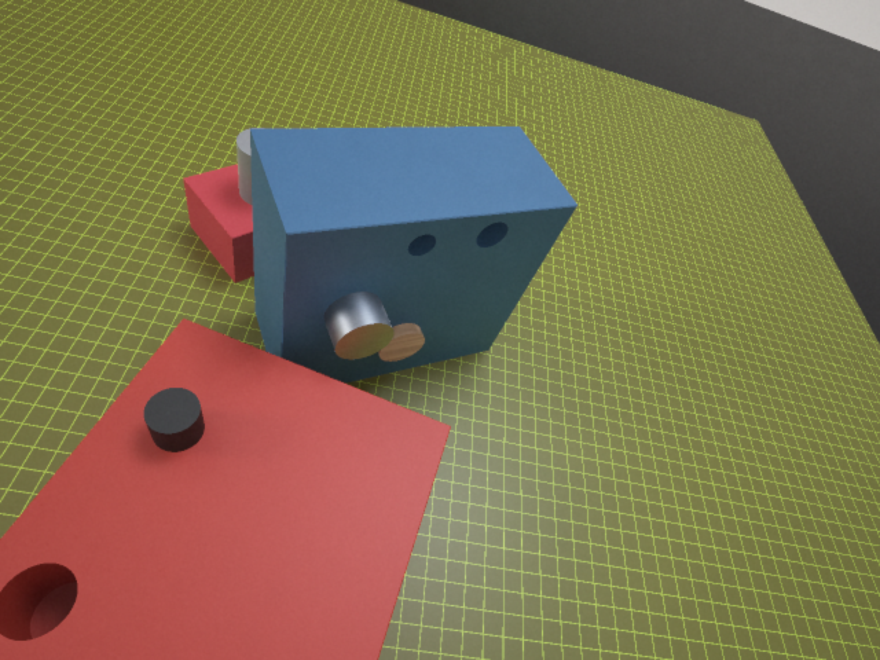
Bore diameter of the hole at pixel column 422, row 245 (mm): 13
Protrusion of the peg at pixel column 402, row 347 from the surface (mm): 6
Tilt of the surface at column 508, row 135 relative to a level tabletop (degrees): 0
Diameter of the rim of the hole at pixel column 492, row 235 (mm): 16
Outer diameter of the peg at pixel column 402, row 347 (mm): 25
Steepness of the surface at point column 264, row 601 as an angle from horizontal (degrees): 0
